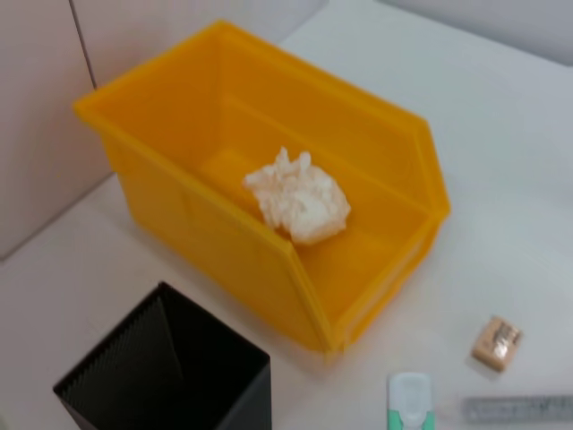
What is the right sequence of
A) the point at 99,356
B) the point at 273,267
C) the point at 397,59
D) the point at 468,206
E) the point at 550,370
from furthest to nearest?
the point at 397,59 > the point at 468,206 > the point at 550,370 > the point at 273,267 > the point at 99,356

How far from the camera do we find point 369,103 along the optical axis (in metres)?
0.366

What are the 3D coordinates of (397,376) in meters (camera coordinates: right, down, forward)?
(0.077, 0.105, 0.362)

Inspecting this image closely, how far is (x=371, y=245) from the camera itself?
43.0cm

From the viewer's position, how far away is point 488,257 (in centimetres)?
43.1

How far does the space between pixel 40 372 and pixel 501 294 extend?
330 mm

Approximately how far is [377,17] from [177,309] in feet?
1.648

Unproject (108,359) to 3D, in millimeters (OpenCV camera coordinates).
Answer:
(-85, 70, 271)

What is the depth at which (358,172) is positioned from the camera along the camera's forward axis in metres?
0.405

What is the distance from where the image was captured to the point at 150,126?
0.408 meters

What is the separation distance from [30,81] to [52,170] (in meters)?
0.077

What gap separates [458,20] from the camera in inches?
25.73

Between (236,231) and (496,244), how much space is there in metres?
0.235

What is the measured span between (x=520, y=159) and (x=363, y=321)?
0.254 meters

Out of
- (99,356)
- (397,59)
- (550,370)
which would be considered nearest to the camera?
(99,356)

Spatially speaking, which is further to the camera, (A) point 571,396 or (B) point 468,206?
(B) point 468,206

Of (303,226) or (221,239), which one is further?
(303,226)

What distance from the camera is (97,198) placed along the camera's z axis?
1.532 ft

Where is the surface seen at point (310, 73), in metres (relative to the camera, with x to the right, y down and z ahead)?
(0.021, -0.102, 0.386)

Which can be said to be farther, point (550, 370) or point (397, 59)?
point (397, 59)

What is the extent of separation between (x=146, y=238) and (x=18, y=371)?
131mm

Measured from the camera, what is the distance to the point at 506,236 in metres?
0.446

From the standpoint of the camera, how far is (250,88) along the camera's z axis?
1.415 ft
